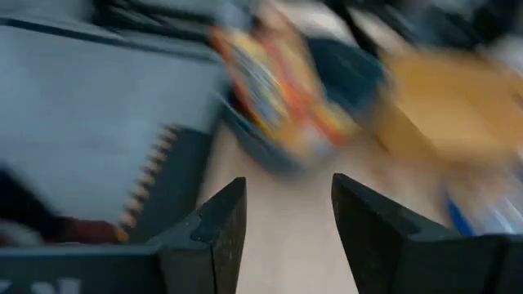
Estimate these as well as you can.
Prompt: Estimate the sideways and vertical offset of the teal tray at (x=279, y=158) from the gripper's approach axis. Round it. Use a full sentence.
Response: To line the gripper up with the teal tray at (x=279, y=158) in its own frame, it should move 0.01 m to the right and 0.07 m down.

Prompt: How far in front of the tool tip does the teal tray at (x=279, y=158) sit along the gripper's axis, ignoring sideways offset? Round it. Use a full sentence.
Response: The approach-axis offset between the TCP and the teal tray at (x=279, y=158) is 0.20 m.

